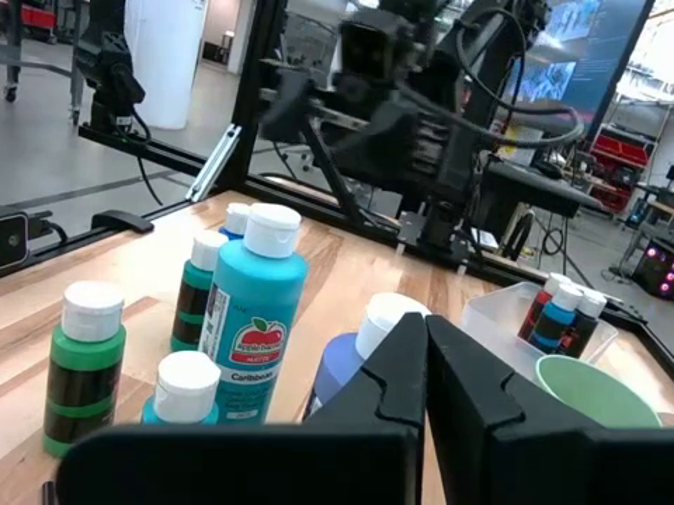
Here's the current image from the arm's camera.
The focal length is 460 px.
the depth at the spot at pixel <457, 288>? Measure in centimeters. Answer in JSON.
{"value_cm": 67.8}

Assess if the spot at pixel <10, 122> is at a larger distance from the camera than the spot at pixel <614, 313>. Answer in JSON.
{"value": true}

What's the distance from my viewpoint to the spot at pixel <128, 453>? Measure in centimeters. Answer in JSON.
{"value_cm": 3.6}

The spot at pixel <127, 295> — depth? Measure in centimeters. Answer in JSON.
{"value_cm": 43.2}

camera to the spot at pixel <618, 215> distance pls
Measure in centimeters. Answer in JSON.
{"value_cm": 440.8}

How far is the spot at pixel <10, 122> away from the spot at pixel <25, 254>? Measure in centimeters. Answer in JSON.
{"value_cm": 348.1}

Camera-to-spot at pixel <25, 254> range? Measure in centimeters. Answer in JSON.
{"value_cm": 42.1}

